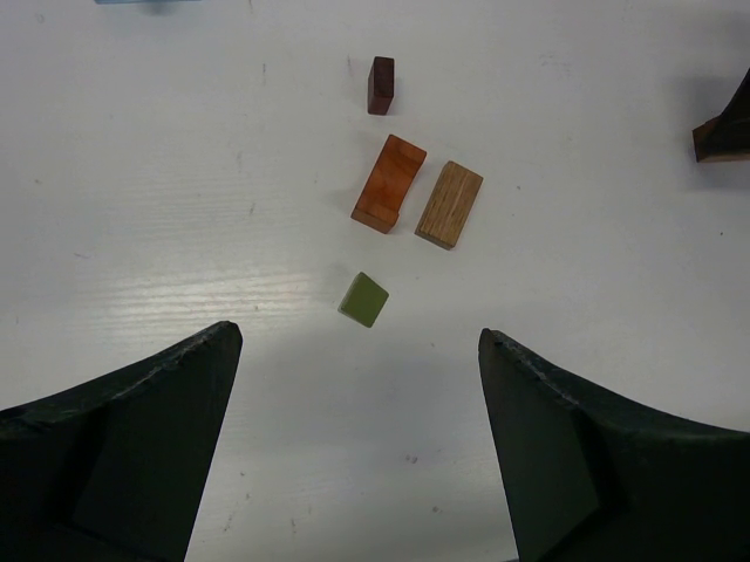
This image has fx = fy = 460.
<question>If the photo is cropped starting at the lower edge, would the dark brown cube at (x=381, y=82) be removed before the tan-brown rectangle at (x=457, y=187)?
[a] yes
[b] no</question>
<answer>b</answer>
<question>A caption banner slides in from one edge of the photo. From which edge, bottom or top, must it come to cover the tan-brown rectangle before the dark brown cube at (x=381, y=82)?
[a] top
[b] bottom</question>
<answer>b</answer>
